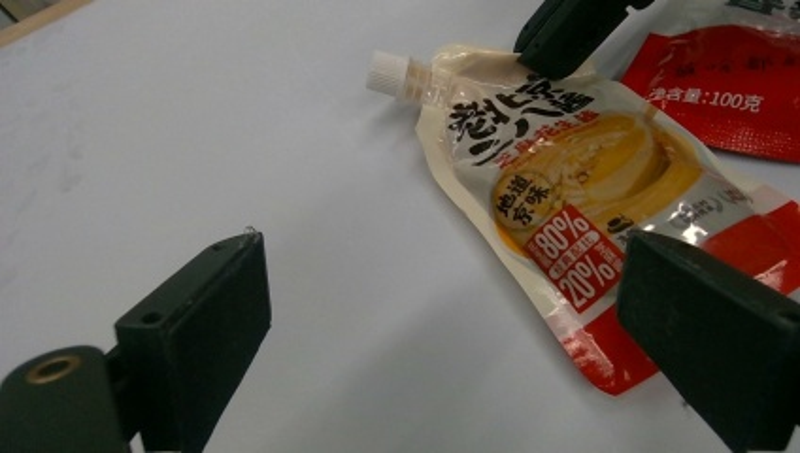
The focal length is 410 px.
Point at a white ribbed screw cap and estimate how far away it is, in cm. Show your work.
Position in the image: (389, 65)
Edges: (383, 92), (391, 55)
Apparent size = √((391 − 383)² + (92 − 55)²) = 38 px
Physical size ≈ 1.7 cm
Distance = focal length × physical size / apparent size = 410 × 1.7 / 38 = 18.3 cm
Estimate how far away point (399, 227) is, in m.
0.170
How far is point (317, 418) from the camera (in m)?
0.137
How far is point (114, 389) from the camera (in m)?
0.056
